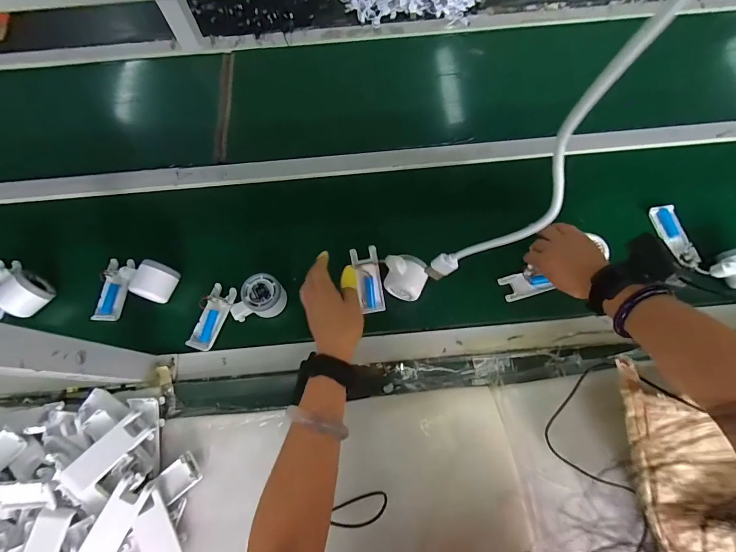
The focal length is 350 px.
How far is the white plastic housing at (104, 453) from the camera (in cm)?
44.4
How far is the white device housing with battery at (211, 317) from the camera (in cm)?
55.6
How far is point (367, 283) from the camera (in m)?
0.532
